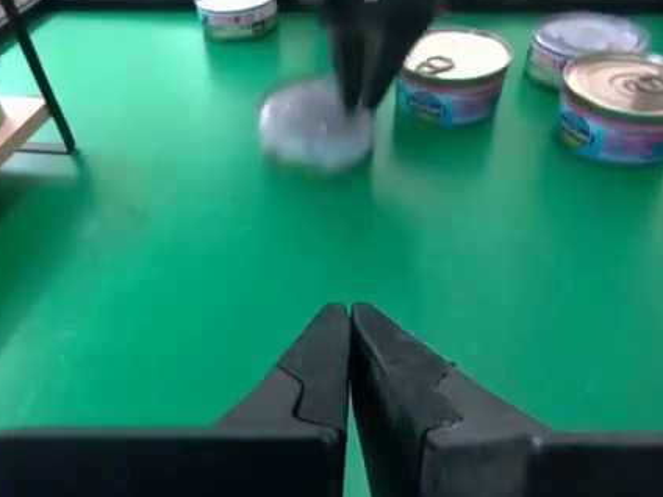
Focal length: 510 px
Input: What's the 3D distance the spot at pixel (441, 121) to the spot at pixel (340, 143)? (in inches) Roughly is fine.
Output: 3 inches
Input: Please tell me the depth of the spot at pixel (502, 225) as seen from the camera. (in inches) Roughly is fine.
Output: 12 inches
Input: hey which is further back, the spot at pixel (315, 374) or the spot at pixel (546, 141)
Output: the spot at pixel (546, 141)
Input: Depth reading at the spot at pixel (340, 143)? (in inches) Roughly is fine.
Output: 14 inches
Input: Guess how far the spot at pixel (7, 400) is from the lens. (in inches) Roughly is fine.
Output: 9 inches
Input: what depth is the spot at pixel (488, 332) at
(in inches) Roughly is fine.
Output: 10 inches
